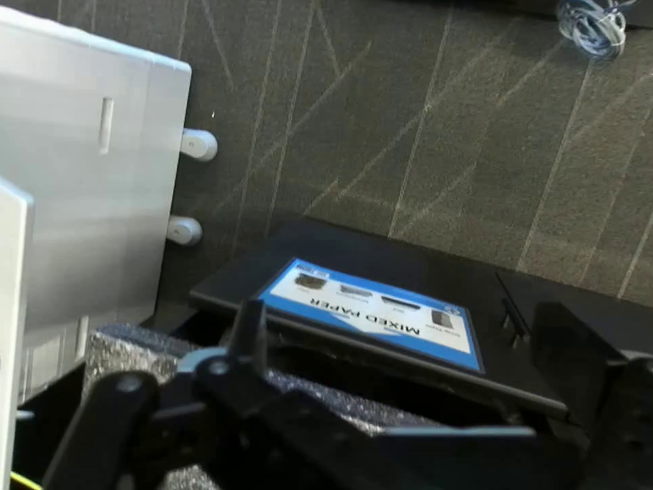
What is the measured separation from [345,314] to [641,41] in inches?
35.40

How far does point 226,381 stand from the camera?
0.356 feet

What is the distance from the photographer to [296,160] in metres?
1.242

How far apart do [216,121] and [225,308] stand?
0.790 metres

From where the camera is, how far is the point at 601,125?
1.102m

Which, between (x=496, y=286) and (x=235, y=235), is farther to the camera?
(x=235, y=235)

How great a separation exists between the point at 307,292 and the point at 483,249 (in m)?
0.648

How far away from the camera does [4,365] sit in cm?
39.2

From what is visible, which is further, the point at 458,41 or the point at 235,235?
the point at 235,235

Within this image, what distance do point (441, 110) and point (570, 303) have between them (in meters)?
0.498

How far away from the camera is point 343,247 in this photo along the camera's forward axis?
1.001 meters

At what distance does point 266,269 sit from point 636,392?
2.196ft

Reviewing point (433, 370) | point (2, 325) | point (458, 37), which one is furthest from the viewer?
point (458, 37)

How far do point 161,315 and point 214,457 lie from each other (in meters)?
1.382

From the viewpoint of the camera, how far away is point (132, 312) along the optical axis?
47.91 inches

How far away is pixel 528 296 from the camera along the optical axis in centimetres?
96.3

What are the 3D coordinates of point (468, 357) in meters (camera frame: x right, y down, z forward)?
(0.169, 0.135, 0.605)

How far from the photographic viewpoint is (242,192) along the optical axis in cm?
128.7

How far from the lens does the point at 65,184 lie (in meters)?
0.838

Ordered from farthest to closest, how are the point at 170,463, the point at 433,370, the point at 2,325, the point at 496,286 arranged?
1. the point at 496,286
2. the point at 433,370
3. the point at 2,325
4. the point at 170,463

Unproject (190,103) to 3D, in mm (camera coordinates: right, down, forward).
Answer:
(-348, -360, 1261)

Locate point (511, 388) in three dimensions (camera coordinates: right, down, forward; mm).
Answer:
(202, 157, 555)
